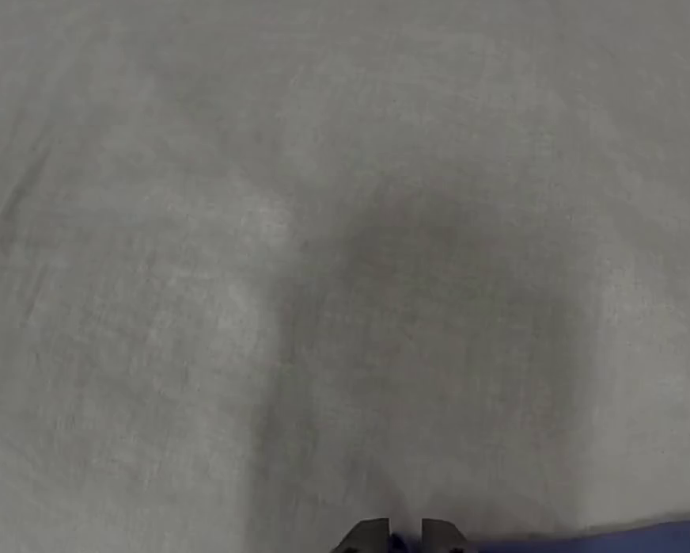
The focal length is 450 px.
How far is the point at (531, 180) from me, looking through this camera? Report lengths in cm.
Around 14.2 cm.
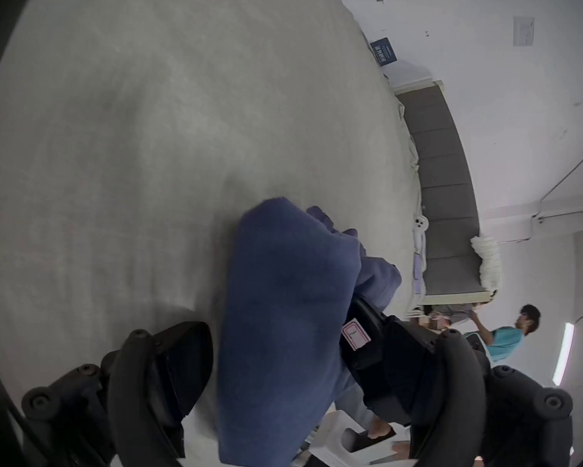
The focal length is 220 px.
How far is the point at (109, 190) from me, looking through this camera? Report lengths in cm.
Around 6.3 cm.
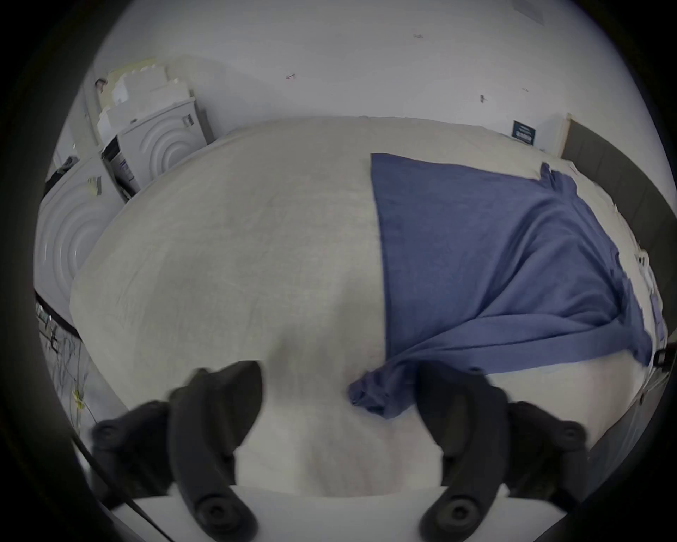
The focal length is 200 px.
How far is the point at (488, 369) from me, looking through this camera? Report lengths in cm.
Around 11.7 cm.
